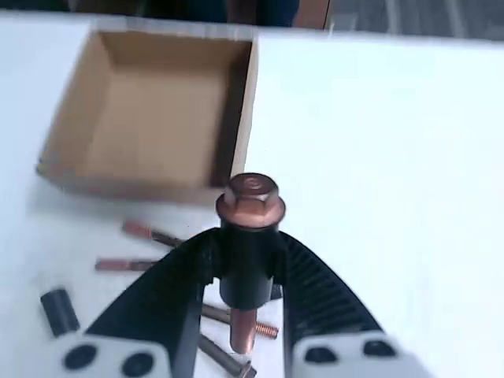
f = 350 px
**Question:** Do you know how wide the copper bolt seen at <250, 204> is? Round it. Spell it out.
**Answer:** one inch

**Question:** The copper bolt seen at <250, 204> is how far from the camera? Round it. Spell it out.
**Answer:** five inches

